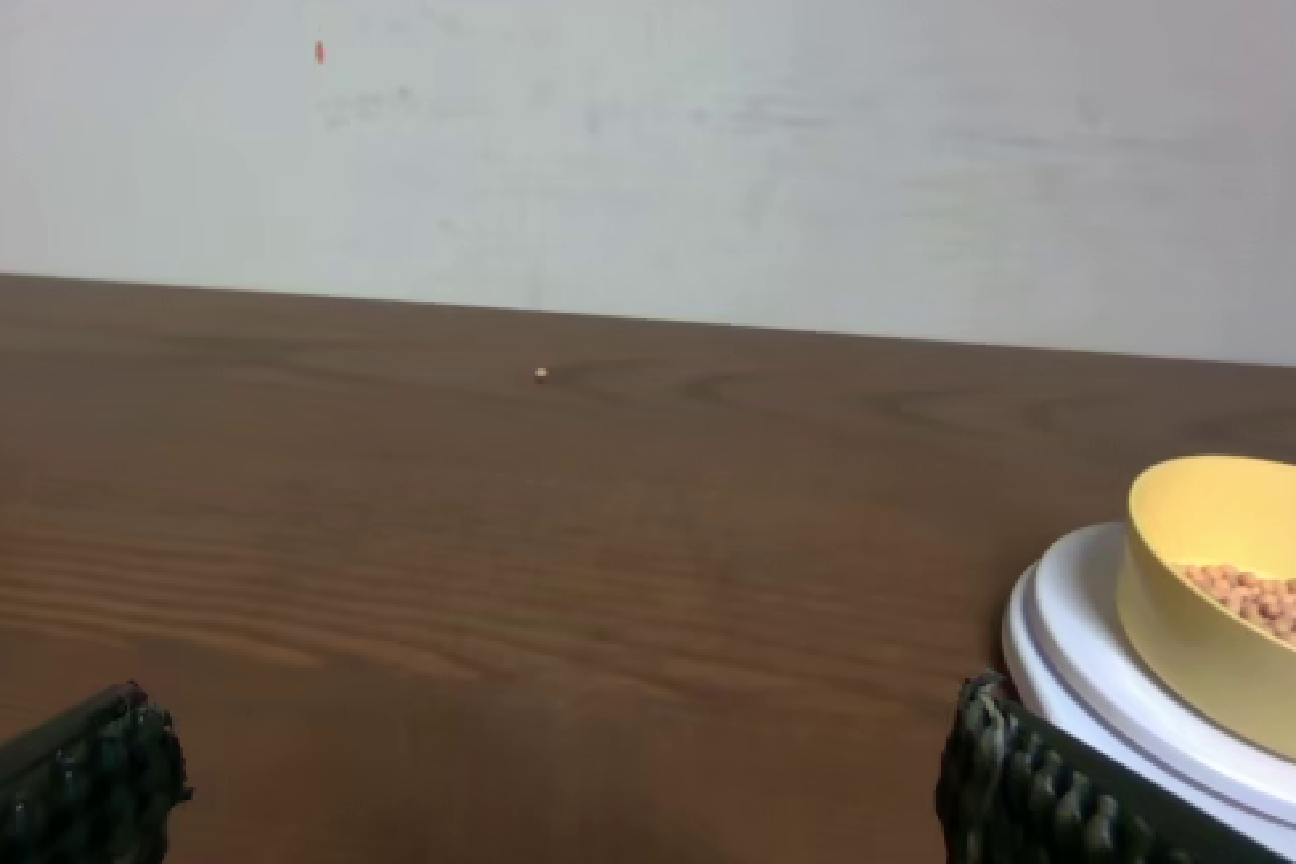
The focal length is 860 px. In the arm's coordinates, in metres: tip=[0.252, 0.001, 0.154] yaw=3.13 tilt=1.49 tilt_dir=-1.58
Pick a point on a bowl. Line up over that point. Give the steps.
Bowl: pixel (1270, 518)
Spot straight below the gripper: below the image
Error right in the image ≈ 0.262 m
Error up in the image ≈ 0.191 m
Image right, in the arm's axes = (cos(yaw), sin(yaw)) = (cos(3.13), sin(3.13)) = (-1.000, 0.012)
Image up, in the arm's axes = (-sin(yaw), cos(yaw)) = (-0.012, -1.000)
Move = error right × image right + error up × image up = 0.262 × (-1.000, 0.012) + 0.191 × (-0.012, -1.000) = (-0.264, -0.188) m
Target = tip + move = (0.252, 0.001) + (-0.264, -0.188) = (-0.012, -0.187) m
Length of the move = √((-0.264)² + (-0.188)²) = 0.324 m
Already lined up (within 0.02 m)? 0.324 ≥ 0.02, so no
